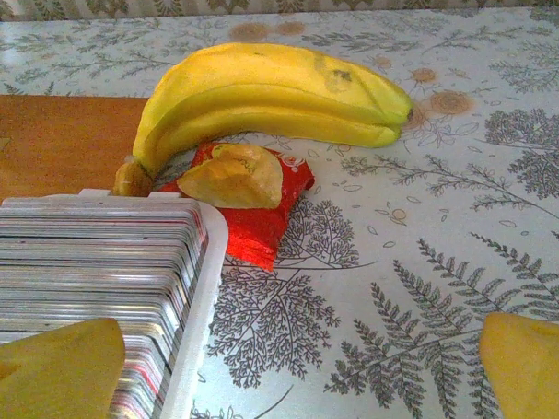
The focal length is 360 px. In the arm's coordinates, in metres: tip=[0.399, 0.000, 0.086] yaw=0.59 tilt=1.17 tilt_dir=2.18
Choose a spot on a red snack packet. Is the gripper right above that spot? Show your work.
Red snack packet: at (249, 208)
Where the gripper would land: (309, 400)
Gap right in the image ≈ -0.026 m
Gap up in the image ≈ 0.079 m
Image right, in the arm's axes = (cos(yaw), sin(yaw)) = (cos(0.59), sin(0.59)) = (0.831, 0.556)
Image up, in the arm's axes = (-sin(yaw), cos(yaw)) = (-0.556, 0.831)
Move = gap right · image right + gap up · image up = -0.026 · (0.831, 0.556) + 0.079 · (-0.556, 0.831) = (-0.066, 0.051) m
Target = tip + move = (0.399, 0.000) + (-0.066, 0.051) = (0.333, 0.051) m
Distance to move = √((-0.066)² + 0.051²) = 0.083 m
Lined up (within 0.02 m)? 0.083 ≥ 0.02, so no
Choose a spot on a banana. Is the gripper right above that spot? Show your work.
Banana: at (267, 92)
Where the gripper would land: (309, 400)
Gap right in the image ≈ -0.018 m
Gap up in the image ≈ 0.154 m
Image right, in the arm's axes = (cos(yaw), sin(yaw)) = (cos(0.59), sin(0.59)) = (0.831, 0.556)
Image up, in the arm's axes = (-sin(yaw), cos(yaw)) = (-0.556, 0.831)
Move = gap right · image right + gap up · image up = -0.018 · (0.831, 0.556) + 0.154 · (-0.556, 0.831) = (-0.101, 0.118) m
Target = tip + move = (0.399, 0.000) + (-0.101, 0.118) = (0.298, 0.118) m
Distance to move = √((-0.101)² + 0.118²) = 0.155 m
Lined up (within 0.02 m)? 0.155 ≥ 0.02, so no
